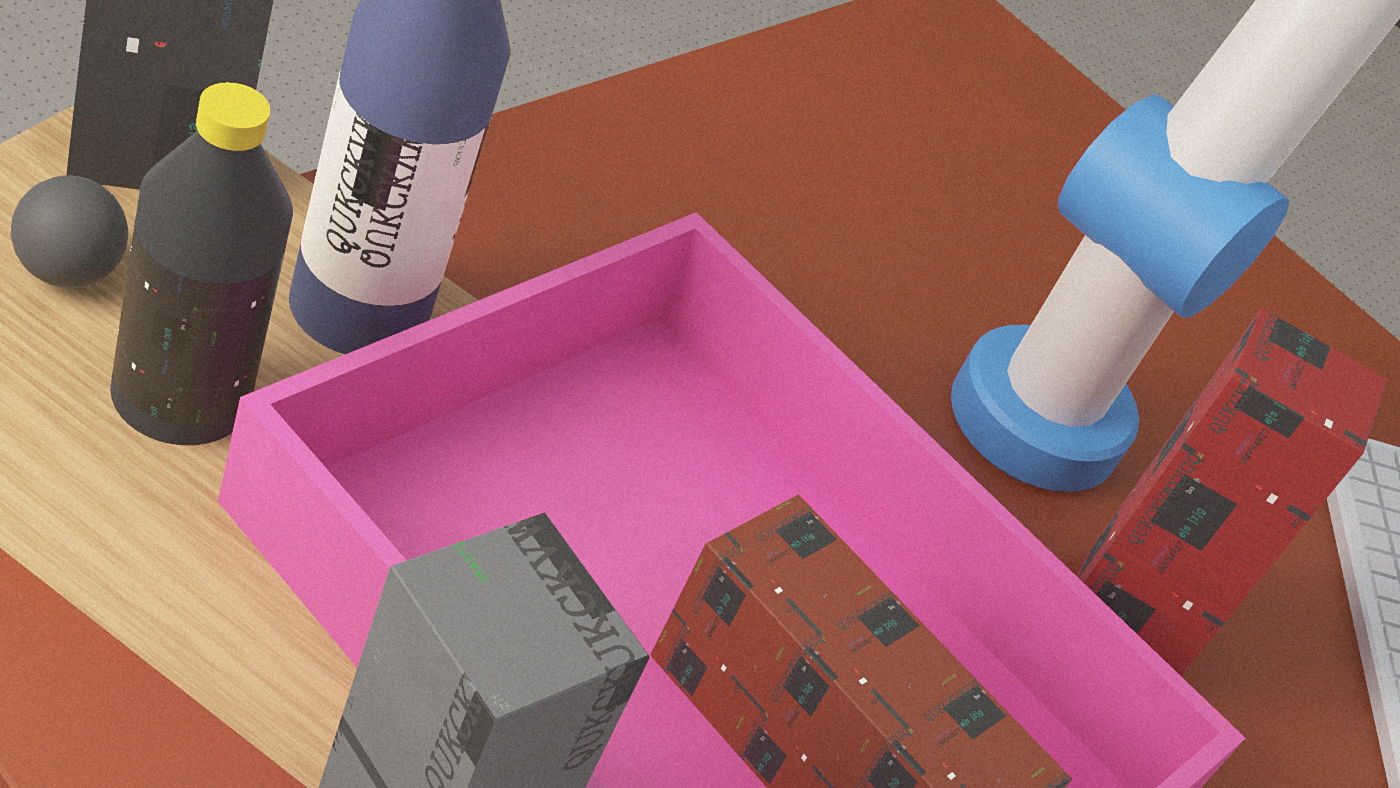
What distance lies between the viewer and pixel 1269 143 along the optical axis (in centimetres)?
100.2

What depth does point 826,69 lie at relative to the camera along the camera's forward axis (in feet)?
4.47

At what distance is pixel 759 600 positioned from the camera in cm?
88.8

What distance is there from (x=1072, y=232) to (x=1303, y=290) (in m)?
0.17

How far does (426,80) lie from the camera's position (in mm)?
914

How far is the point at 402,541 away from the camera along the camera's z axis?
963 millimetres

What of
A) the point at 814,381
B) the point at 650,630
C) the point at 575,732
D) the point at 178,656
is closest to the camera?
the point at 575,732

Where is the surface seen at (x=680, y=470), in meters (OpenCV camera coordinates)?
(-0.010, 0.041, 1.054)

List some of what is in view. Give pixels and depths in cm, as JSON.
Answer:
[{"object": "bottle", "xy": [202, 275], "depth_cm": 88.5}]

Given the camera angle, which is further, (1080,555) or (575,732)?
(1080,555)

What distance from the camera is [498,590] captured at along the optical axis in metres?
0.72

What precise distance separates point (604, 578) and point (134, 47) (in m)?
0.36

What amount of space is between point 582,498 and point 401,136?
210 millimetres

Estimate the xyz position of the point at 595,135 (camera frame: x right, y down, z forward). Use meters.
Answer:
(-0.065, -0.161, 1.232)

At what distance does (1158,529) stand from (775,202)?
35.9cm

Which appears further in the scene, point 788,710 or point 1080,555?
point 1080,555

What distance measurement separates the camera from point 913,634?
902mm

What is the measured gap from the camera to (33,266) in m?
0.98
